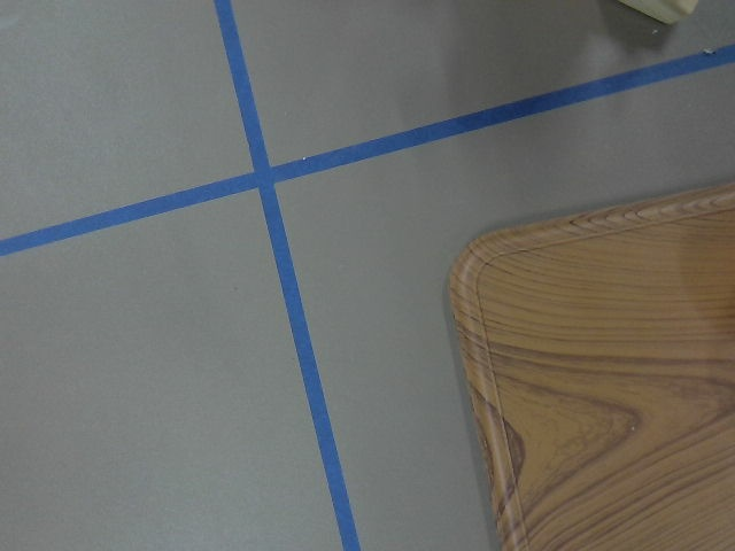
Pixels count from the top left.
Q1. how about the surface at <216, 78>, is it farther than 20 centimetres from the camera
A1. Yes

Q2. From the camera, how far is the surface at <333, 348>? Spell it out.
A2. Thirty-two centimetres

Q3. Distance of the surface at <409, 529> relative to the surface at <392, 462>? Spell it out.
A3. Four centimetres

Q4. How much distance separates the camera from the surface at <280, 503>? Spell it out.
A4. Thirty-three centimetres

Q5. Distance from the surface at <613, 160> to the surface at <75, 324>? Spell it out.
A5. Thirty-four centimetres

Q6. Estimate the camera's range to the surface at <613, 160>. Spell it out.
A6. Thirty-one centimetres

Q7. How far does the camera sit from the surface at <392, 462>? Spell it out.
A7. Thirty-two centimetres

